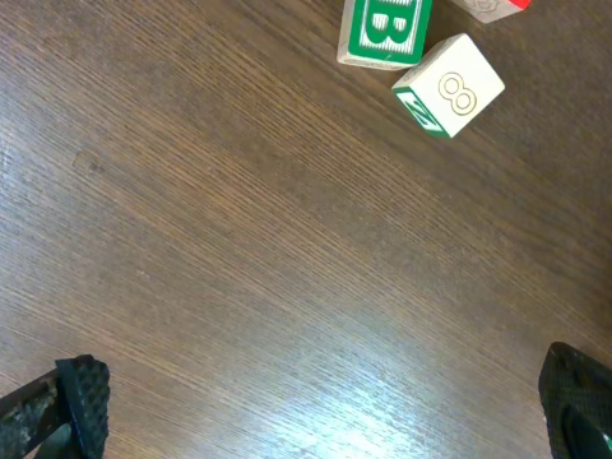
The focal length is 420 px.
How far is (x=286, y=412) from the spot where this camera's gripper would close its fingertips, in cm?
16.9

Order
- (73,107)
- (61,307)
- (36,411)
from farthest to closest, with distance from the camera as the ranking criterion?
(61,307) → (73,107) → (36,411)

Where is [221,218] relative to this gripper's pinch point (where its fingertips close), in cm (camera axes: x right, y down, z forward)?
(-4.3, -3.9, 11.5)

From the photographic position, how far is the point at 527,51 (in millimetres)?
197

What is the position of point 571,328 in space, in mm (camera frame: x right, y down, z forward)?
(158, 59, 242)

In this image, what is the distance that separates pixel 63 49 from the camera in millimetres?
184

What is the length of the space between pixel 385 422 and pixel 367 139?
172mm

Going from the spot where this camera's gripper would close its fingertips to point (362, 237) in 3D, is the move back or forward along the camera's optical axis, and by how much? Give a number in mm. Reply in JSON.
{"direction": "forward", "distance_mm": 123}

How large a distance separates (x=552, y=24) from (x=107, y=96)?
0.212 m

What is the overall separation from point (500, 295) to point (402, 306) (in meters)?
0.057

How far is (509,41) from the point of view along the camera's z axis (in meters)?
0.195

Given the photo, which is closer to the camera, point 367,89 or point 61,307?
point 367,89

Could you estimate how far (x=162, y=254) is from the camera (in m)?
0.214

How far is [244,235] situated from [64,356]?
0.122 meters

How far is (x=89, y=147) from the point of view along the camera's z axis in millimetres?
196

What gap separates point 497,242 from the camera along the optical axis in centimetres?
22.4

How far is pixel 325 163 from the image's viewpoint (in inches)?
8.10

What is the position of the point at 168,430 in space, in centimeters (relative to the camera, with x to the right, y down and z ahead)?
(-8.1, 11.9, 24.5)

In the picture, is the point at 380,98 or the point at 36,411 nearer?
the point at 36,411

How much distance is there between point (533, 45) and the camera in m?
0.196

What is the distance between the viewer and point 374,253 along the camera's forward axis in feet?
0.724

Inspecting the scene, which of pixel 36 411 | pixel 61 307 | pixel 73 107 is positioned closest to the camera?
pixel 36 411

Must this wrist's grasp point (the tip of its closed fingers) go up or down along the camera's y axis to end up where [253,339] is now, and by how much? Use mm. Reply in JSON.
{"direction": "down", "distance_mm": 28}

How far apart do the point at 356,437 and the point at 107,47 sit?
252 mm

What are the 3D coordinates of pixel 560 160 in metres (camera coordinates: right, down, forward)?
(0.133, -0.036, 0.213)

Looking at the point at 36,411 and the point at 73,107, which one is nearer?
the point at 36,411

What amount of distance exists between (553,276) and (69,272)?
0.263 meters
